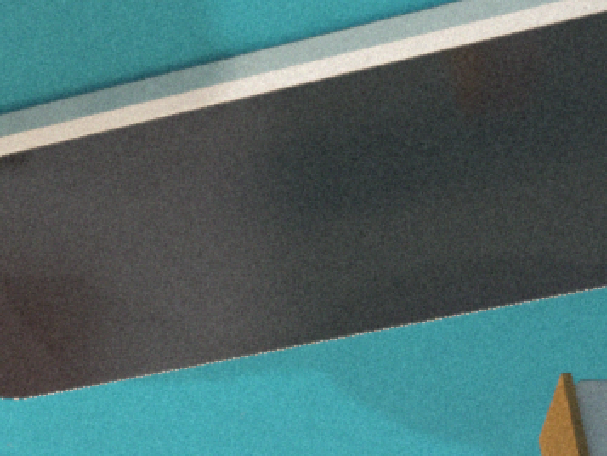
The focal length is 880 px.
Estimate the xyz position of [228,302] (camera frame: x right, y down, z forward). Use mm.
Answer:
(-14, 14, 168)

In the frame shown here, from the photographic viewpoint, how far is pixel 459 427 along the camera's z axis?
23.5 centimetres

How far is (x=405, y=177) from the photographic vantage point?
0.143 meters

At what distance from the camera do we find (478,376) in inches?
8.40

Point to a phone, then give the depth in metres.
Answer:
[286, 189], 0.144 metres

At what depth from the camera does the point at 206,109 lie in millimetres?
130

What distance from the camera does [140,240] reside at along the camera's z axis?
0.152m

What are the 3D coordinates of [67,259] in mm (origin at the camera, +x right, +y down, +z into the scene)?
(-41, 6, 155)

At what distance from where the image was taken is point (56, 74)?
0.134 m

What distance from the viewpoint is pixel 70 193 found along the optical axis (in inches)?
5.58

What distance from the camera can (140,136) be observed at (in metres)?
0.133

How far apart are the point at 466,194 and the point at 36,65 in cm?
7.0
